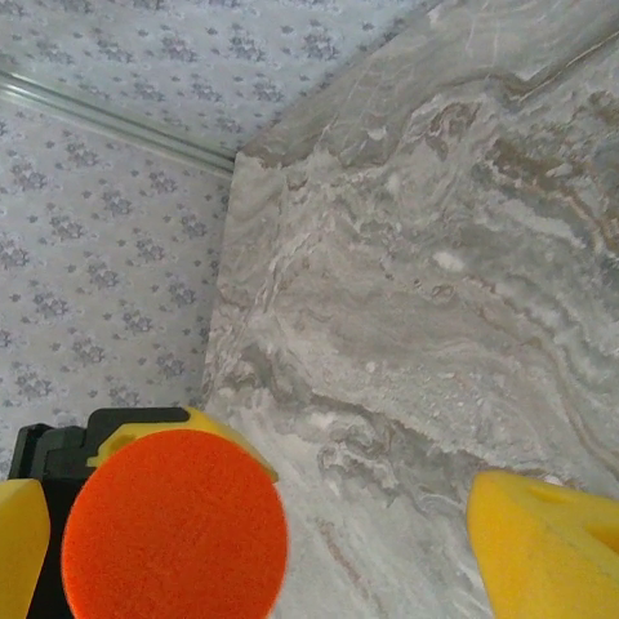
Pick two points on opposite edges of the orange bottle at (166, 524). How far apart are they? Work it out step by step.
Actual size ≈ 4.8 cm
Edge pixels: (67, 524), (285, 524)
Size in the image = 285 − 67 = 218 px
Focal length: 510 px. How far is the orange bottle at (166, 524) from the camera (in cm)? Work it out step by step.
Depth = focal length × actual size ÷ size in the image = 510 × 4.8 ÷ 218 = 11.2 cm
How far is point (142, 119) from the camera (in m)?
0.782
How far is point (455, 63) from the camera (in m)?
0.431
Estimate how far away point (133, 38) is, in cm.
60.6
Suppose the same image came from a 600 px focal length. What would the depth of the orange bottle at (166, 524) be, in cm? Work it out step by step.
Depth = focal length × actual size ÷ size in the image = 600 × 4.8 ÷ 218 = 13.2 cm
